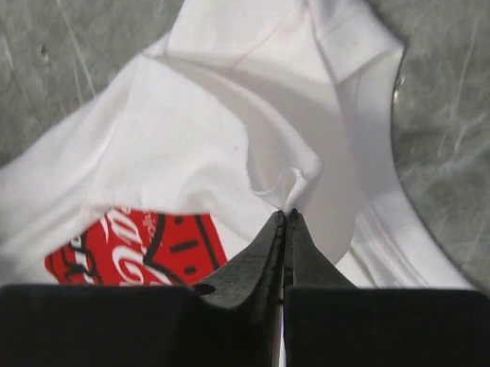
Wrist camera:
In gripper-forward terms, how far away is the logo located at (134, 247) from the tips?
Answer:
7.4 centimeters
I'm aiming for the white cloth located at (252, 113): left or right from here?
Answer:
Left
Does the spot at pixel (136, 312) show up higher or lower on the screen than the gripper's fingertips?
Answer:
Lower
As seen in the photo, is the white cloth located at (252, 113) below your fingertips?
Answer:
No
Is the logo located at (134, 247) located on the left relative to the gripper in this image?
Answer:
Yes
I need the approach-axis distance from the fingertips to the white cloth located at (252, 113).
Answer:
7.3 centimeters
